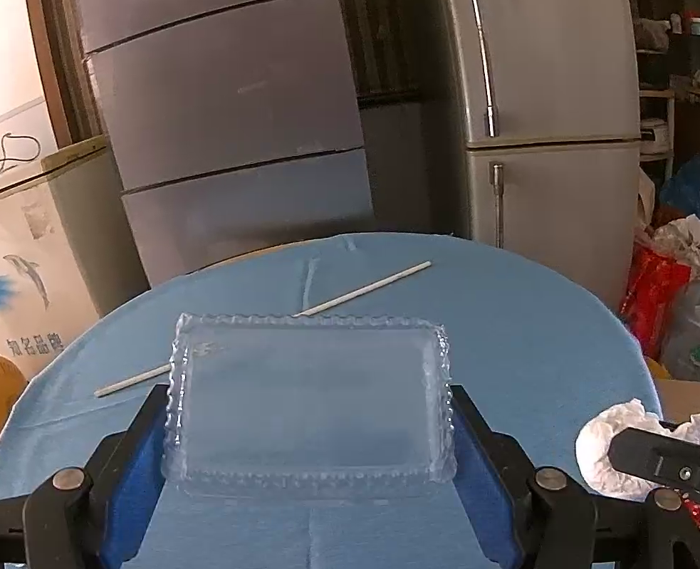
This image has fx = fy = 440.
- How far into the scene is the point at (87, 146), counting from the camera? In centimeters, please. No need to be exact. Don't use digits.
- one hundred nine centimetres
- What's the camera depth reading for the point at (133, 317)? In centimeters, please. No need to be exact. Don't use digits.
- seventy-two centimetres
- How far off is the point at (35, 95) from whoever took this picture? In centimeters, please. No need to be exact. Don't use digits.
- one hundred thirty-three centimetres
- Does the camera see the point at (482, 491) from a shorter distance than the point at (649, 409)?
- yes
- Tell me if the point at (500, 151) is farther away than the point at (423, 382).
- yes
